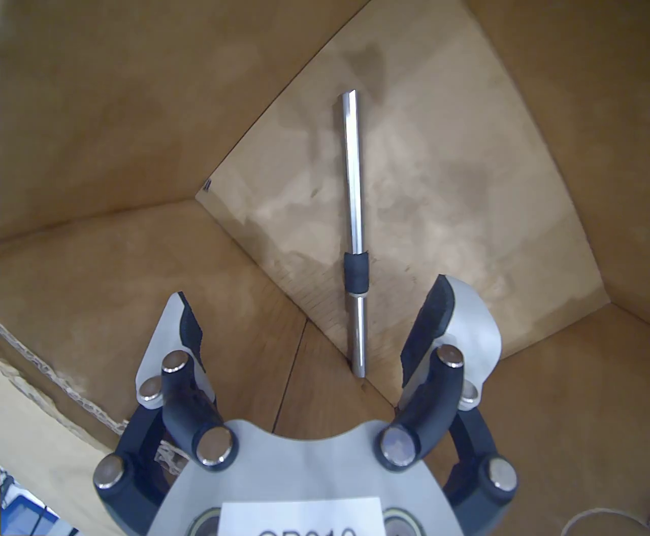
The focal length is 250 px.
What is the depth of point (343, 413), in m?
0.20
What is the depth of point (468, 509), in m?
0.07
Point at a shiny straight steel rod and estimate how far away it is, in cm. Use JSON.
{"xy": [355, 261], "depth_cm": 19.3}
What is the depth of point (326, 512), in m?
0.06
